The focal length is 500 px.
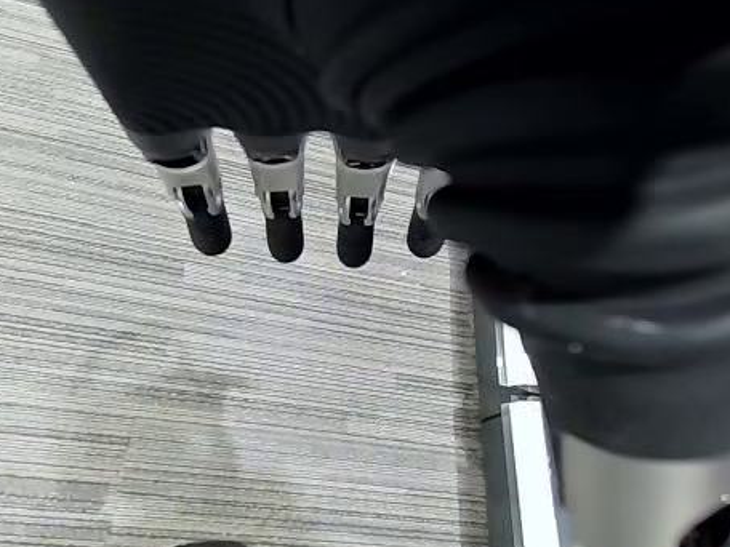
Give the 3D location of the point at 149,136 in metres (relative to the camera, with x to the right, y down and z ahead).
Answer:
(-0.040, -0.025, 0.095)

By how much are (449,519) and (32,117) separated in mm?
746

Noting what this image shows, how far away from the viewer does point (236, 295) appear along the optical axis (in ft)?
2.11

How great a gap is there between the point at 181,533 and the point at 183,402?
0.456ft

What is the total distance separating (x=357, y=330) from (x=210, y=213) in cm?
50.7

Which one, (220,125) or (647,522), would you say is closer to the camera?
(647,522)

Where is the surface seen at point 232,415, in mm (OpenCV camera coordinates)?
(-155, 166, 571)

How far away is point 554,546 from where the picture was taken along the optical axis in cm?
48.5

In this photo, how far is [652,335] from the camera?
0.161ft

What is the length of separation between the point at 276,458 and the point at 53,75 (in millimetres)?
611

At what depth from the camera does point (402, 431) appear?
62.1 cm

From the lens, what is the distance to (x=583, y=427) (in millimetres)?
60

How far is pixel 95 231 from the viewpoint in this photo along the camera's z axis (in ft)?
2.06

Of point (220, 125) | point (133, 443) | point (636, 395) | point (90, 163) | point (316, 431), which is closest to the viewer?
point (636, 395)

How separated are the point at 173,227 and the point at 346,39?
653 millimetres

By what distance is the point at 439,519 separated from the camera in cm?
58.4

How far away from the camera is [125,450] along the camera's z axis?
20.56 inches

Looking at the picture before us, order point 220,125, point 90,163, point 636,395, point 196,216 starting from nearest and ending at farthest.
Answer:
point 636,395, point 220,125, point 196,216, point 90,163

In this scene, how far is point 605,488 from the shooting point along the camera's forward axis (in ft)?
0.20

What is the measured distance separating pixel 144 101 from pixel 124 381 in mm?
552

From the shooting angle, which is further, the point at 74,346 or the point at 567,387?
the point at 74,346

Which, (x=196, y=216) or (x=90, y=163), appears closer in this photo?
(x=196, y=216)

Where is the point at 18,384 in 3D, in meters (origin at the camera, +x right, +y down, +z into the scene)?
(-0.370, 0.119, 0.523)
